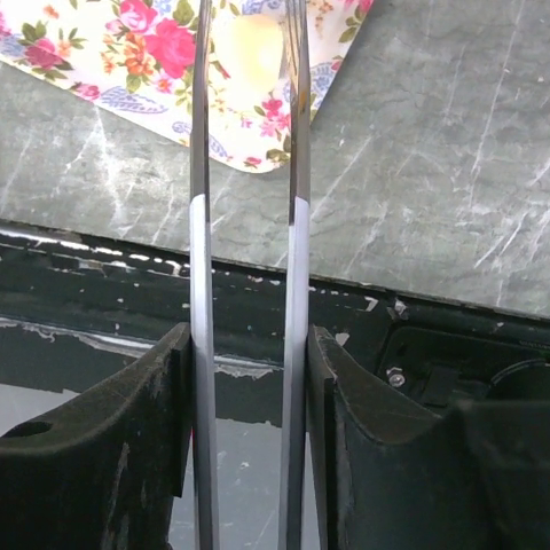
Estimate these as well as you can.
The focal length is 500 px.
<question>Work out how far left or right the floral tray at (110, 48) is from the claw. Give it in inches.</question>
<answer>Looks like 3.0 in left.</answer>
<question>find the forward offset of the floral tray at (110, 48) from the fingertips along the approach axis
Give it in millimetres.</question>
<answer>Around 161 mm forward.</answer>
